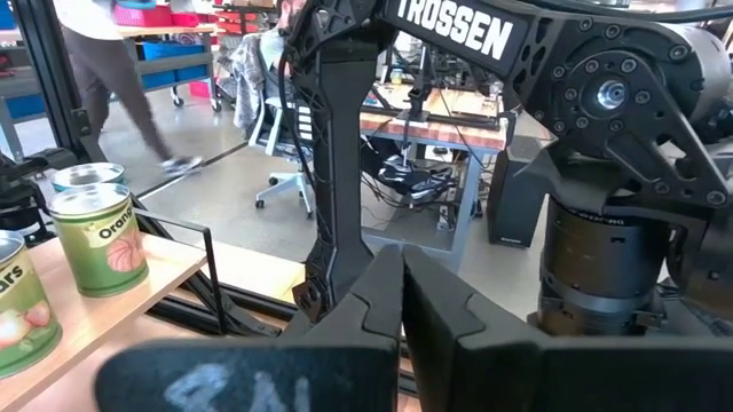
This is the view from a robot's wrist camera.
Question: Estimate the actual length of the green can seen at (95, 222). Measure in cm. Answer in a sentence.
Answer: The overall length of the green can seen at (95, 222) works out to 11.6 centimetres.

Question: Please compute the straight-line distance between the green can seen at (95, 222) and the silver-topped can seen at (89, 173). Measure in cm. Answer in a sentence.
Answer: The vector from the green can seen at (95, 222) to the silver-topped can seen at (89, 173) has a length of 10.0 centimetres.

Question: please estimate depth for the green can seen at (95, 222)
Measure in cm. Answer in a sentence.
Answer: The range from the camera to the green can seen at (95, 222) is 35.4 centimetres.

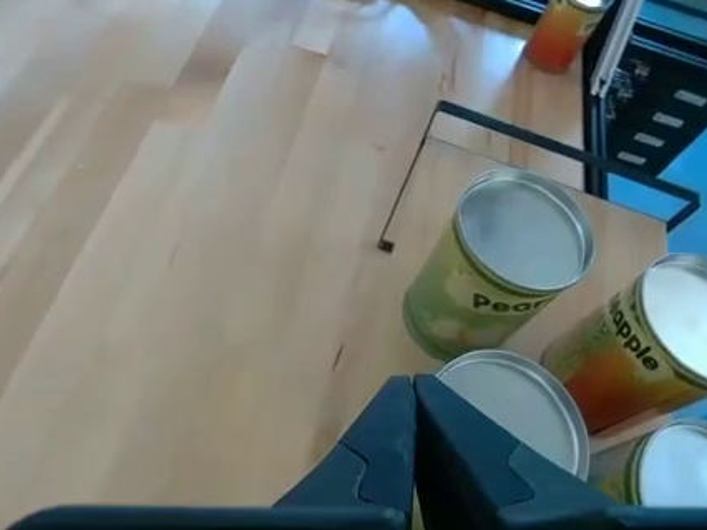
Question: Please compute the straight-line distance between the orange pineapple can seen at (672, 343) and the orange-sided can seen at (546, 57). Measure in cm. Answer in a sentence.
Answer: The vector from the orange pineapple can seen at (672, 343) to the orange-sided can seen at (546, 57) has a length of 57.5 centimetres.

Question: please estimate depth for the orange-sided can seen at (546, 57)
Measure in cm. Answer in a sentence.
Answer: The range from the camera to the orange-sided can seen at (546, 57) is 68.9 centimetres.

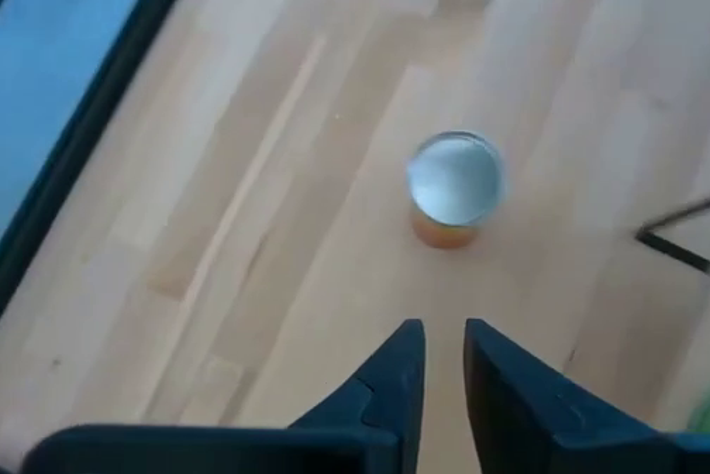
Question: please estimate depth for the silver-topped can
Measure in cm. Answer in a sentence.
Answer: The range from the camera to the silver-topped can is 31.8 centimetres.

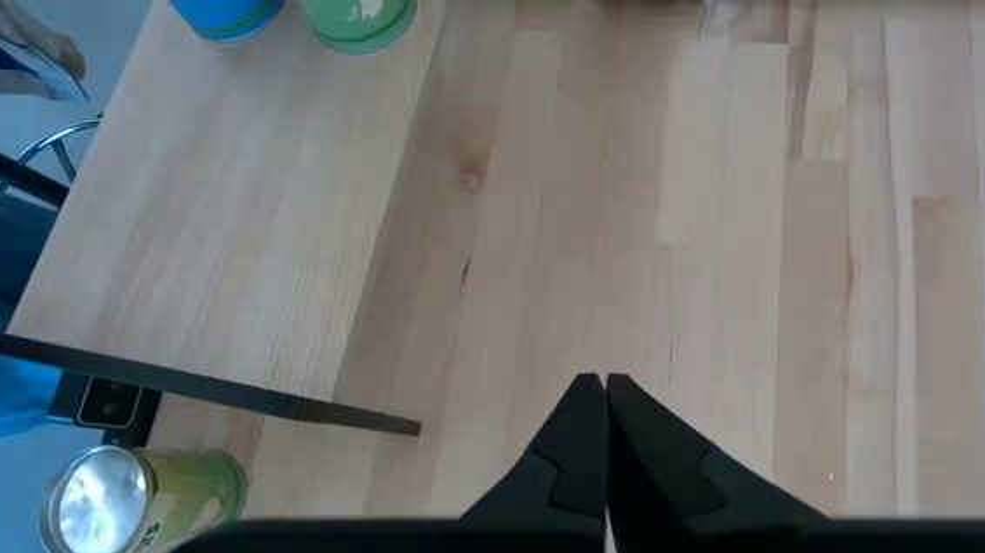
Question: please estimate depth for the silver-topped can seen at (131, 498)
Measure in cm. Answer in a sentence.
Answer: The range from the camera to the silver-topped can seen at (131, 498) is 32.6 centimetres.

